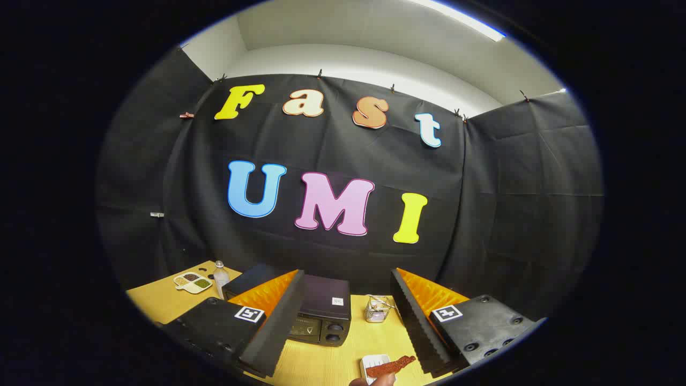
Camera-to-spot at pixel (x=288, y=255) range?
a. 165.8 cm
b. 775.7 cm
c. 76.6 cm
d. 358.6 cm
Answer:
c
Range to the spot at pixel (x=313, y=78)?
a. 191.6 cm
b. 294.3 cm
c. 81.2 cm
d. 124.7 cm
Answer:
c
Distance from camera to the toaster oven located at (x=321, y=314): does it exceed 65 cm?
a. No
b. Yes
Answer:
a
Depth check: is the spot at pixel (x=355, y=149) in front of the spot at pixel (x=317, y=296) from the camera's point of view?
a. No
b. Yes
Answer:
a
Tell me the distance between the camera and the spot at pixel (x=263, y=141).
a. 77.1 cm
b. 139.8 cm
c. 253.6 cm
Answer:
a
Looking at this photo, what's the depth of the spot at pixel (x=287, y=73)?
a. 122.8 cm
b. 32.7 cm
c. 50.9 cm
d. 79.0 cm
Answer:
d
